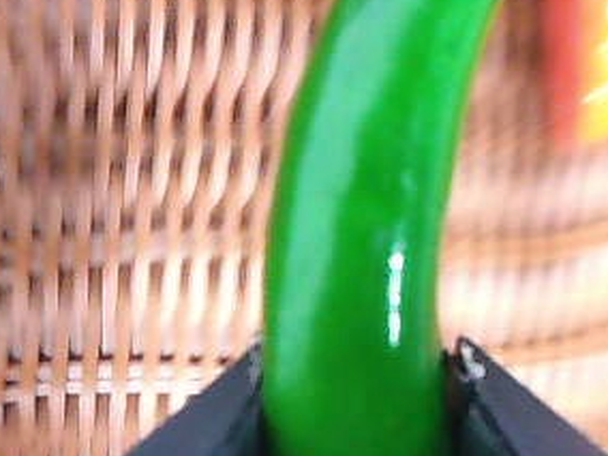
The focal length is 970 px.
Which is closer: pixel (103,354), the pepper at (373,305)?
The pepper at (373,305).
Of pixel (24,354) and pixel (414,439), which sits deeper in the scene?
Pixel (24,354).
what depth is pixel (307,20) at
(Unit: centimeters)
19.4 centimetres.
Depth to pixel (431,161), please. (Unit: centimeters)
10.8 centimetres.
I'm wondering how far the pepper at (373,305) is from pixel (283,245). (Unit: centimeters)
1.3 centimetres.
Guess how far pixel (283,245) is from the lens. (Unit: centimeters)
10.9 centimetres.
